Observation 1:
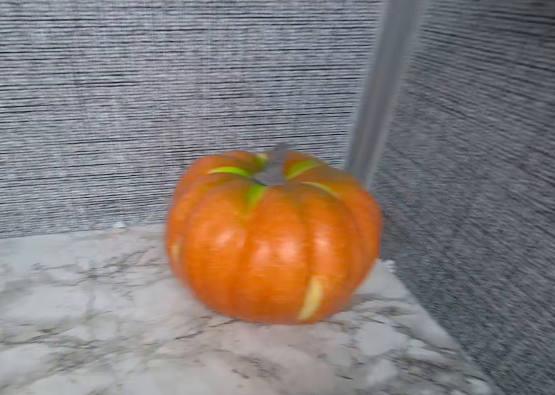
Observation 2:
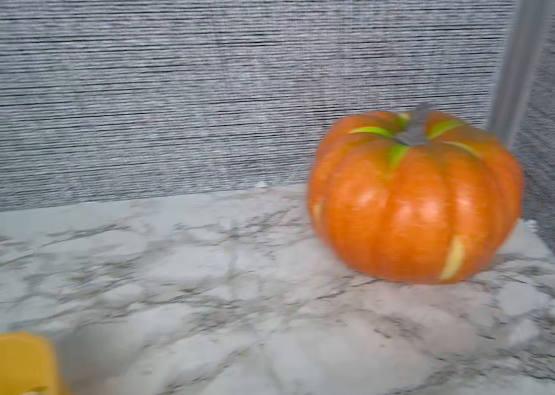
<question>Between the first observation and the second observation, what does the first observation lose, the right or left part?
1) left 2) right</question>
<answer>1</answer>
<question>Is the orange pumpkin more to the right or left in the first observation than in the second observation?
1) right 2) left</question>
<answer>2</answer>
